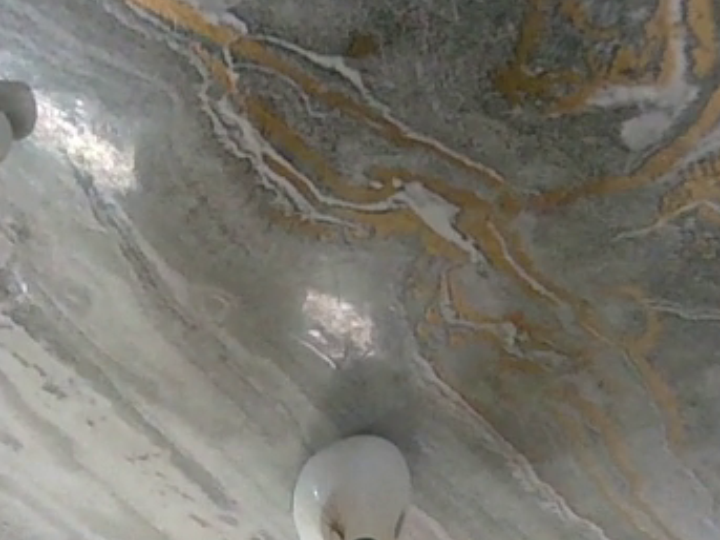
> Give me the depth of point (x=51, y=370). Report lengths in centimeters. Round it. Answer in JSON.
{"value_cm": 10}
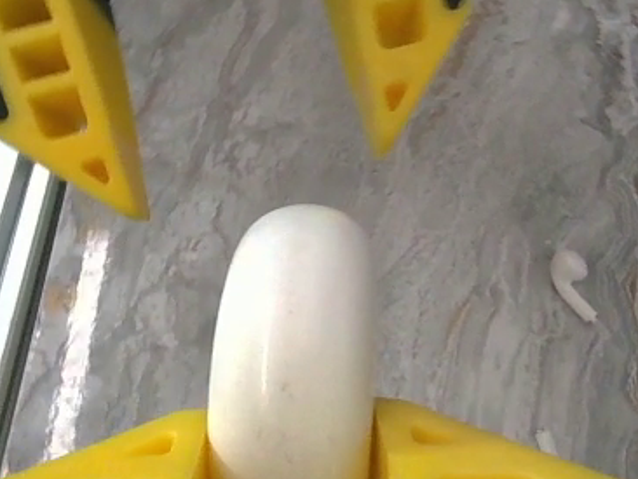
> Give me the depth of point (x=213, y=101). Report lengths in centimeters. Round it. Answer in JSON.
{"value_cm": 34}
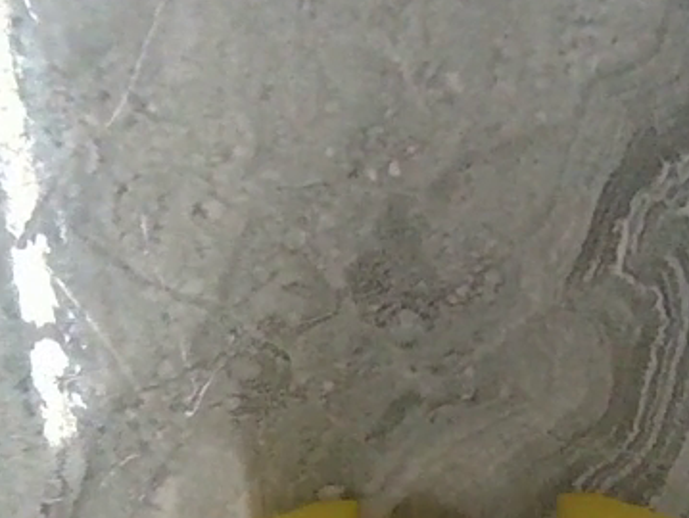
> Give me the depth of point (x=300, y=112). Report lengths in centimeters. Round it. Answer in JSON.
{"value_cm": 8}
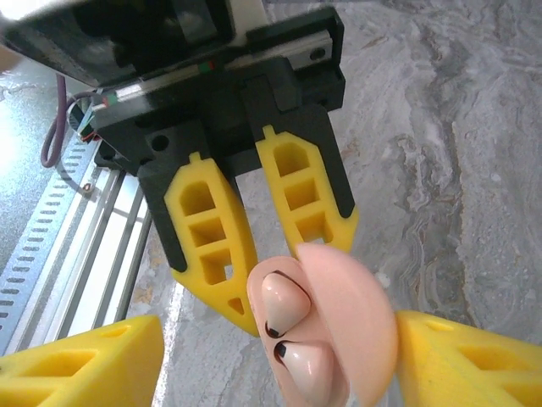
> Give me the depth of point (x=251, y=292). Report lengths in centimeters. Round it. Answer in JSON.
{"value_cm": 10}
